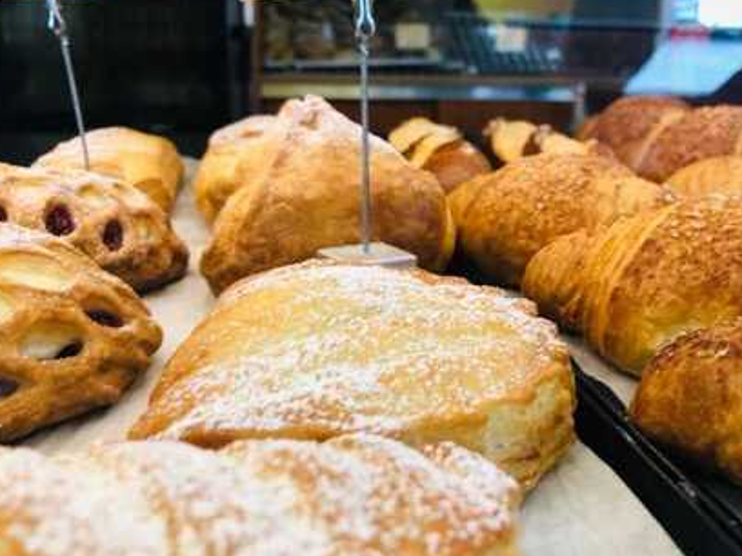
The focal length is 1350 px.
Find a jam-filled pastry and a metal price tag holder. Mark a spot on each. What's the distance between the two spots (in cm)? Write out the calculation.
Jam-filled pastry: pixel (371, 367), depth ≈ 40.0 cm
Metal price tag holder: pixel (366, 198), depth ≈ 52.1 cm
Offset across the image ≈ 5.7 cm
Depth offset = 52.1 − 40.0 = 12.1 cm
Straight-line distance = √(offset across the image² + depth offset²) = √(5.7² + 12.1²) = 13.4 cm
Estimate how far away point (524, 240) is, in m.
0.583
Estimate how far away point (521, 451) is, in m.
0.408
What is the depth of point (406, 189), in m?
0.551
